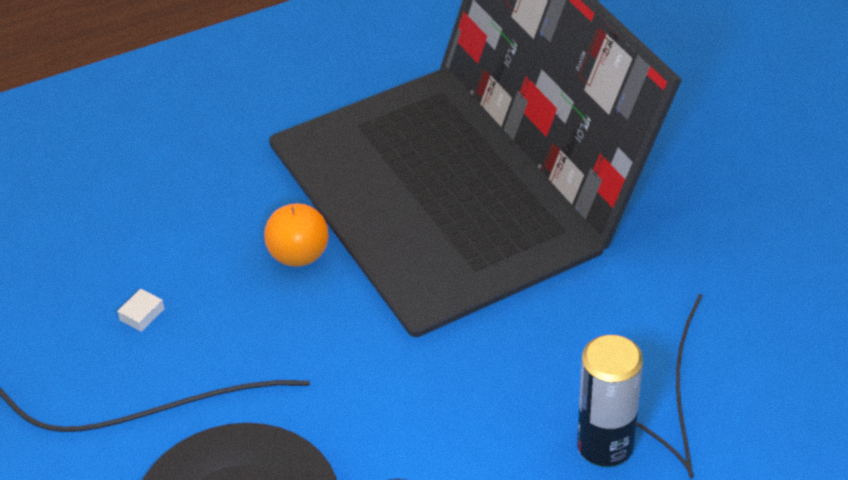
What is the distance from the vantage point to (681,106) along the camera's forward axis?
1.76 m

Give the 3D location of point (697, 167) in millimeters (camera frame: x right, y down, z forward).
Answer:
(302, -80, 1693)

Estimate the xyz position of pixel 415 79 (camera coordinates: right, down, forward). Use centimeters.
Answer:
(-1.0, -18.8, 179.6)

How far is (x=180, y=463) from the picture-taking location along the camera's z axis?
4.678ft

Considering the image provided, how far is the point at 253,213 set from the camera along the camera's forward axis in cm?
166.8

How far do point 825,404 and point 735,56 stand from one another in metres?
0.52

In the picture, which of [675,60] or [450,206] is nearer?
[450,206]

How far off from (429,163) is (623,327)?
0.994 feet

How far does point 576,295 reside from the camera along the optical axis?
156.9 centimetres

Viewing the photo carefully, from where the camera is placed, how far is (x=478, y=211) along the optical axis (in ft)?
5.38

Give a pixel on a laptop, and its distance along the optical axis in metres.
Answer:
[488,157], 1.697 metres

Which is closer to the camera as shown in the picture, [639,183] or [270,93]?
[639,183]

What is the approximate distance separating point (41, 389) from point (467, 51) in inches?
24.12

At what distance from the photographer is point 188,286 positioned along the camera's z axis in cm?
159.6

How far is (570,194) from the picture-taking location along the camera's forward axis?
1631 mm

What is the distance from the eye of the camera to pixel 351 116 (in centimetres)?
175.4

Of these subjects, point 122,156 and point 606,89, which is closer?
point 606,89

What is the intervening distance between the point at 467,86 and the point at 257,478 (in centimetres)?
56.4
